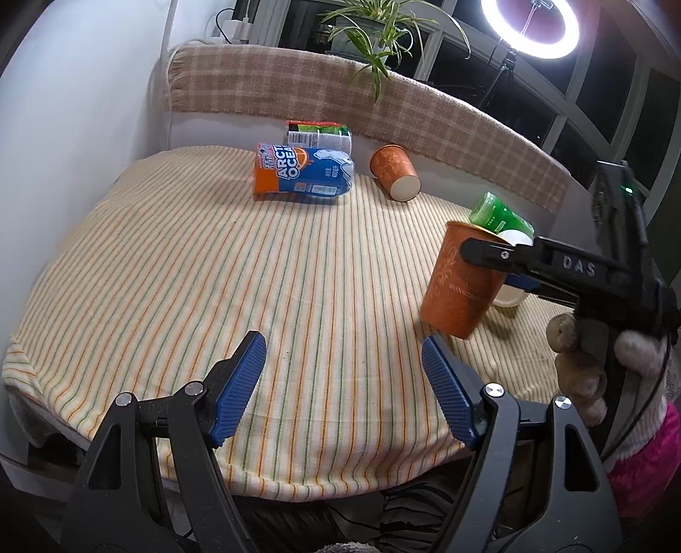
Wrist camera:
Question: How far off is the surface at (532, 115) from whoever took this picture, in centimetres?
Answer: Somewhere near 96.9cm.

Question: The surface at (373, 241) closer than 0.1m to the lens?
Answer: no

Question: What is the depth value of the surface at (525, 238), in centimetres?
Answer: Estimated at 28.7cm.

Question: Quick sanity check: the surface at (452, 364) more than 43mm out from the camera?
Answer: yes

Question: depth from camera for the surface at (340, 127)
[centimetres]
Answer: Approximately 34.9cm.

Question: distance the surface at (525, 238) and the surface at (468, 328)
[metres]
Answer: It comes to 0.193m.

